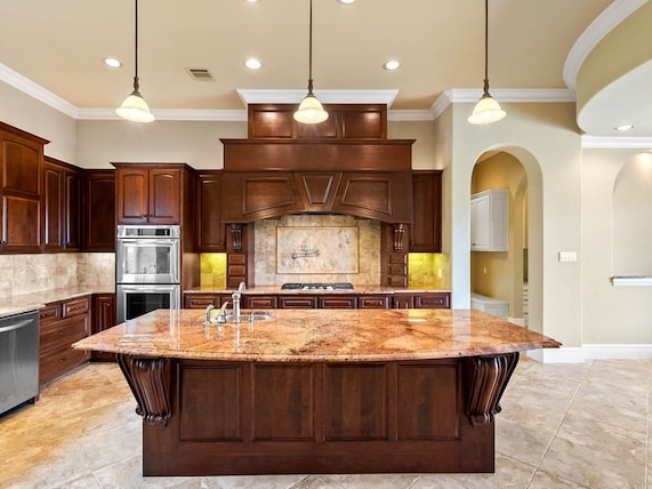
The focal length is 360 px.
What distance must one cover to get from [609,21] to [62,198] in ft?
19.6

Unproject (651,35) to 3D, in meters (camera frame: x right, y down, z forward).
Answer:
(2.39, -1.53, 2.71)

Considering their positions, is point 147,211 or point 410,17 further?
point 147,211

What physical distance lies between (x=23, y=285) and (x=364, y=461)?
13.7 feet

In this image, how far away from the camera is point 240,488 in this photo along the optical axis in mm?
2177

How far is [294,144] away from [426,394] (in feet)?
10.9

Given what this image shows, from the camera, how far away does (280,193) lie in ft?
15.0

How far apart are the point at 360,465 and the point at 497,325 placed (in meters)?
1.29

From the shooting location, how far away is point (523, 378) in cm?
406

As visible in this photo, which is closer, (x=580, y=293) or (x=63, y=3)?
(x=63, y=3)

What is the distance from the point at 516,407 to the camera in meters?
3.36

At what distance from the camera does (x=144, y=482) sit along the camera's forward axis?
2.22 metres

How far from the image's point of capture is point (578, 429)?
9.77ft

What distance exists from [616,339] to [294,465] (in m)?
4.74

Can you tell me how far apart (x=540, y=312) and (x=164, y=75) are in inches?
210

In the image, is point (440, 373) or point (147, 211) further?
point (147, 211)

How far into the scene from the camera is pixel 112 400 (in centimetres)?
343

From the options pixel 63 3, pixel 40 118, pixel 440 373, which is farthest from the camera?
pixel 40 118

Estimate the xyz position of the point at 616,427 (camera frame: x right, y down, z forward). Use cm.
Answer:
(237, 150, 301)

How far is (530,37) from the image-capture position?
3.41 m

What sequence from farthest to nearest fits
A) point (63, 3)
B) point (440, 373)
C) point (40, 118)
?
point (40, 118) → point (63, 3) → point (440, 373)

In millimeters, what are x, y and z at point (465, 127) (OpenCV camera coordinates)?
(1743, -1468, 4576)

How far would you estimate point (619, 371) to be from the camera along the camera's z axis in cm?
429
